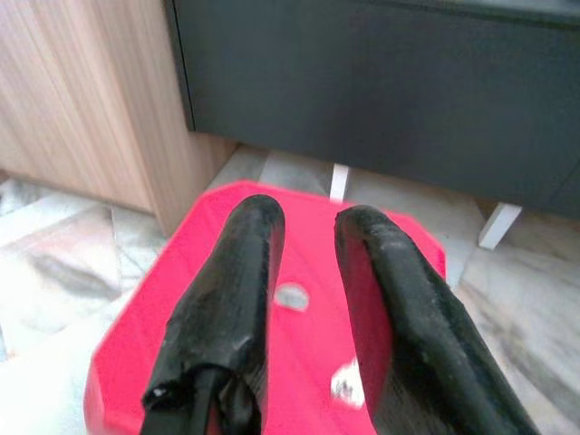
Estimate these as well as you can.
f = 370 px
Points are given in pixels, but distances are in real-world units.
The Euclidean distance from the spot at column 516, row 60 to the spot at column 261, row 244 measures 642 millimetres.
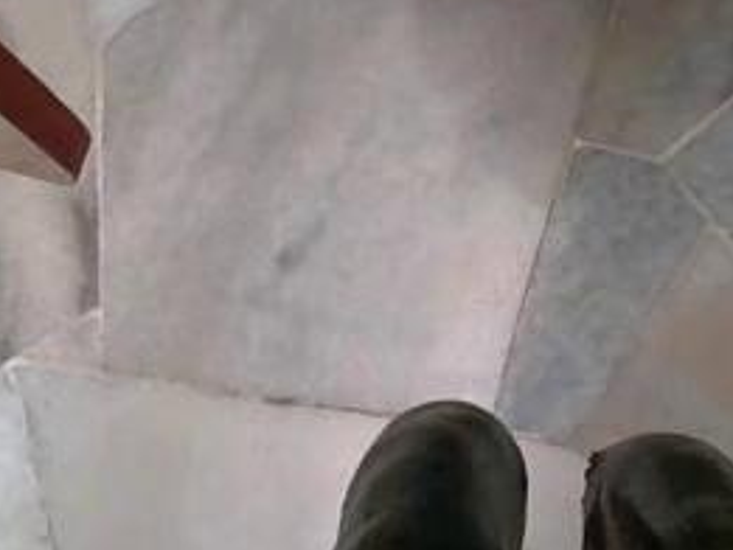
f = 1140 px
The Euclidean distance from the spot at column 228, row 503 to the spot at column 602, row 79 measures 331 millimetres.
